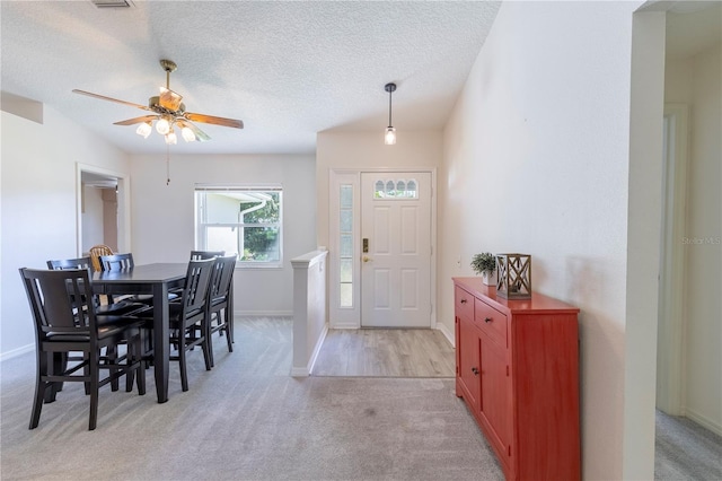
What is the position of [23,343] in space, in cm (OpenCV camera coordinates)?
(-356, 109, 310)

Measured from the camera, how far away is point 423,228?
12.6 feet

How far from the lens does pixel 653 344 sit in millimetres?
1120

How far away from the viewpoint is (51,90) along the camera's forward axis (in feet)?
9.94

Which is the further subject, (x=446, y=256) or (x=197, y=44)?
(x=446, y=256)

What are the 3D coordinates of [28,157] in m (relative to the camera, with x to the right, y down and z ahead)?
(-3.56, -0.89, 3.15)

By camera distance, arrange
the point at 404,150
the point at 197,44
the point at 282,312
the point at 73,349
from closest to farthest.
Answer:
the point at 73,349, the point at 197,44, the point at 404,150, the point at 282,312

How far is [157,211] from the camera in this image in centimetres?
454

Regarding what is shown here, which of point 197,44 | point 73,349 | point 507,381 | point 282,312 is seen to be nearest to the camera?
point 507,381

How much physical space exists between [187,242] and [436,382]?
4.10m

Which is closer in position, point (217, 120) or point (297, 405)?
point (297, 405)

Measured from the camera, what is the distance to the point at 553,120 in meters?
1.53

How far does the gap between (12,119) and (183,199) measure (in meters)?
1.84

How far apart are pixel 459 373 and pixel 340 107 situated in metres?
2.87

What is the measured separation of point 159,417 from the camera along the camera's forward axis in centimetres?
195

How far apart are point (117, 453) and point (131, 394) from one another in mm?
713

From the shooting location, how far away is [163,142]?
4.16m

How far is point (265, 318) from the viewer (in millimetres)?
4324

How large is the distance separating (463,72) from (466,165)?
2.81ft

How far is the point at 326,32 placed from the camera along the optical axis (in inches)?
89.7

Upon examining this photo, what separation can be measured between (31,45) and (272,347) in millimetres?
3358

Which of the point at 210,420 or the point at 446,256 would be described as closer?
the point at 210,420

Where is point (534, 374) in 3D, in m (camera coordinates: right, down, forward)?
(0.77, 0.59, 1.30)
